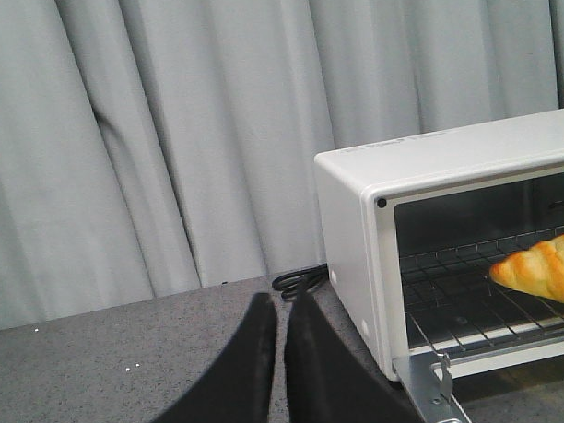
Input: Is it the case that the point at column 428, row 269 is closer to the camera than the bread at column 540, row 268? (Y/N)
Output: N.
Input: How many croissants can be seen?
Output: There is one croissant in view.
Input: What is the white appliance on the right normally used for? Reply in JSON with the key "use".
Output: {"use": "toasting, baking or heating food"}
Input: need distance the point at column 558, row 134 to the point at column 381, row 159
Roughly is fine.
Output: 168 mm.
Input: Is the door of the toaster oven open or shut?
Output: The toaster oven's door is open.
